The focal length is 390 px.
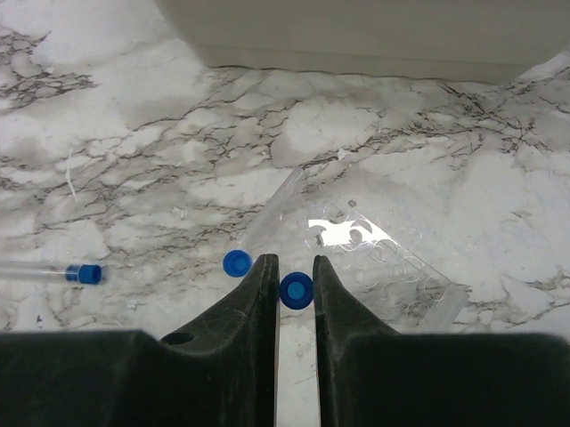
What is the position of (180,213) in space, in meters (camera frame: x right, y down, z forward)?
(-0.072, 0.000, 0.275)

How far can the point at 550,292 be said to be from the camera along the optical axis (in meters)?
0.26

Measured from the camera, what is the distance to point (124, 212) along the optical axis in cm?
27.7

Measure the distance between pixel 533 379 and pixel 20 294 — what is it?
0.31 meters

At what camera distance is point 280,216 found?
0.27 meters

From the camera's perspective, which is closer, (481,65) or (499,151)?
(481,65)

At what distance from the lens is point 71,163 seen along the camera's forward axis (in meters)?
0.28

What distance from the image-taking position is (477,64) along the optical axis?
0.25 metres

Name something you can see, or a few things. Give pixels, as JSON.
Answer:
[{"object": "clear tube", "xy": [297, 291]}, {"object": "clear holed rack", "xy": [381, 259]}]

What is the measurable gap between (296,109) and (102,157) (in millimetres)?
143

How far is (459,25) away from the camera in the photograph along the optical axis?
0.21 meters

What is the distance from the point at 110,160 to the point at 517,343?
11.58 inches

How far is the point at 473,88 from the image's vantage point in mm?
285

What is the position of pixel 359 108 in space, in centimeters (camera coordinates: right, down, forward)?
(5.6, -7.8, 28.5)

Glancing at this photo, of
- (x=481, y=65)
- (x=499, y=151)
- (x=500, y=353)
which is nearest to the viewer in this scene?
(x=500, y=353)

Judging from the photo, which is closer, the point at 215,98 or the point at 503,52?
the point at 503,52

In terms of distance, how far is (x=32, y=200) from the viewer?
28.0cm

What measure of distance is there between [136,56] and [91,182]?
10.1 centimetres
